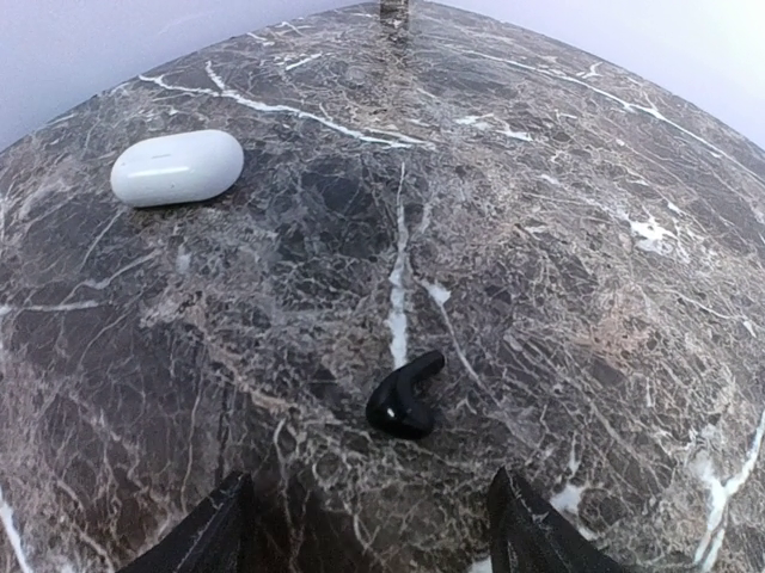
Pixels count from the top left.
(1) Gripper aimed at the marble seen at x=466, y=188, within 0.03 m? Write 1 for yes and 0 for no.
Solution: 0
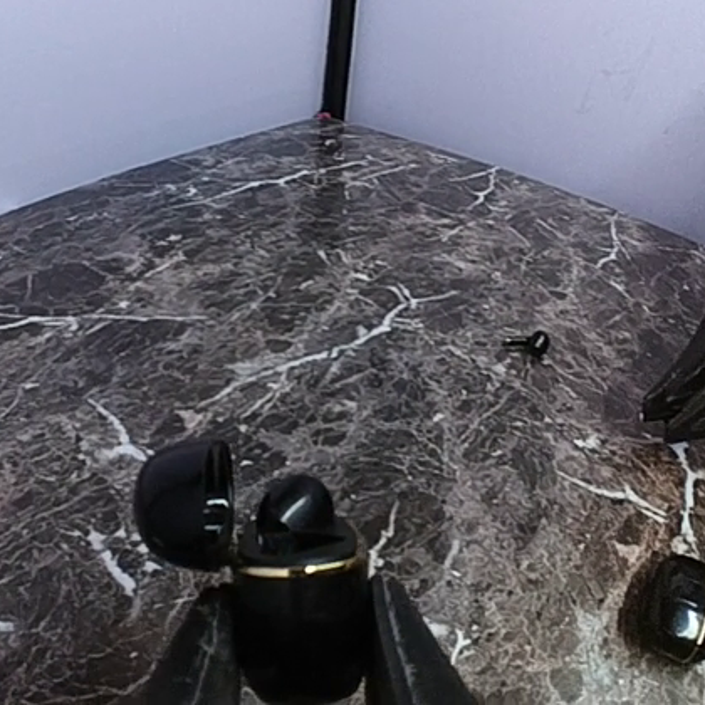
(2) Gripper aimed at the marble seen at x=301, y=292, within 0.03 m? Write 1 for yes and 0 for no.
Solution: 0
